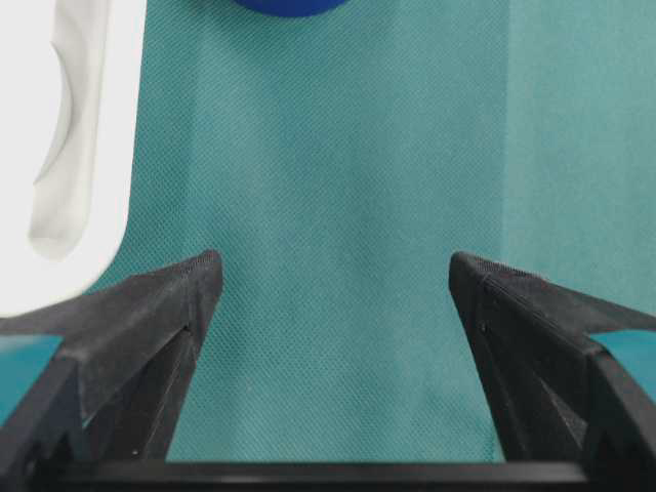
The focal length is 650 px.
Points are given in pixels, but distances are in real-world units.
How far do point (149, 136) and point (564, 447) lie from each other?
0.559 ft

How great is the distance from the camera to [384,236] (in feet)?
0.766

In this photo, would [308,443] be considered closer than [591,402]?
No

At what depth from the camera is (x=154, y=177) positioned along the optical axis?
0.229 metres

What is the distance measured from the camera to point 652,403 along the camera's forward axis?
86mm

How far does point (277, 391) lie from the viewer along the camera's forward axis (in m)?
0.222

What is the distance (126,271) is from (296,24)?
11.0cm

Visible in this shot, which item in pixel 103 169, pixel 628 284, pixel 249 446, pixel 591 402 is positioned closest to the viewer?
pixel 591 402

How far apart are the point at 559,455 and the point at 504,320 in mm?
26

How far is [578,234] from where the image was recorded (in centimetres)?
24.0

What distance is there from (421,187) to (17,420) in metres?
0.177

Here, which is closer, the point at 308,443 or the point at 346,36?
the point at 308,443

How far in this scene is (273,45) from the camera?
0.789 feet

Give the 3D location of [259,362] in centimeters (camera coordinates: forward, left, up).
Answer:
(22.3, 1.9, -4.1)

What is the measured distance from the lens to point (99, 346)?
10.1cm

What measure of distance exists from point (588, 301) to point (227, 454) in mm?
141

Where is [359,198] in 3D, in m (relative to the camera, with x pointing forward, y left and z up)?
(0.235, -0.015, 0.016)

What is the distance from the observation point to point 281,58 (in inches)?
9.45

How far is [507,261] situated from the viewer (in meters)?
0.236

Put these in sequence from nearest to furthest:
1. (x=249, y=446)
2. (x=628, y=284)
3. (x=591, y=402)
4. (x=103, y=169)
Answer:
(x=591, y=402) < (x=103, y=169) < (x=249, y=446) < (x=628, y=284)

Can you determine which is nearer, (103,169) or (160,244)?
(103,169)

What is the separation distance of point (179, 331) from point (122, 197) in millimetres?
60

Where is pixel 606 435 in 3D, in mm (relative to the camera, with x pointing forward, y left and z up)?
(87, -39, -26)
